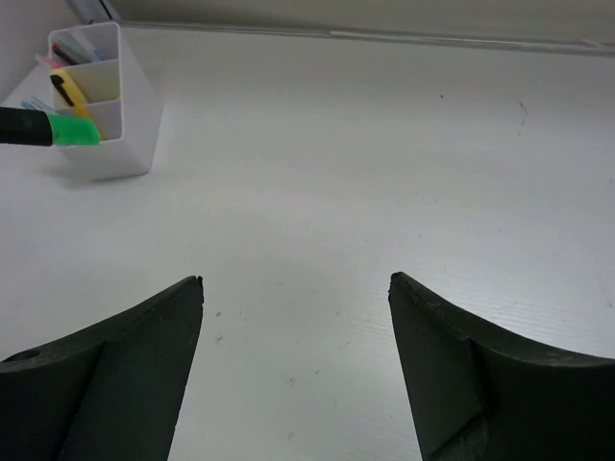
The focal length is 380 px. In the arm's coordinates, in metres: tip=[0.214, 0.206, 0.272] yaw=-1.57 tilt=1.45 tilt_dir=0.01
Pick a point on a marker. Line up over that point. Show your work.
Marker: at (24, 127)
Spot straight below the gripper: (341, 395)
Offset right in the picture ≈ -0.190 m
Offset up in the picture ≈ 0.135 m
Picture right, in the arm's axes = (cos(yaw), sin(yaw)) = (cos(-1.57), sin(-1.57)) = (0.001, -1.000)
Picture up, in the arm's axes = (-sin(yaw), cos(yaw)) = (1.000, 0.001)
Move = offset right · picture right + offset up · picture up = -0.190 · (0.001, -1.000) + 0.135 · (1.000, 0.001) = (0.135, 0.190) m
Goal = tip + move = (0.214, 0.206) + (0.135, 0.190) = (0.349, 0.396) m
Distance to move = √(0.135² + 0.190²) = 0.233 m
Lined up before moving (within 0.02 m)? 0.233 ≥ 0.02, so no
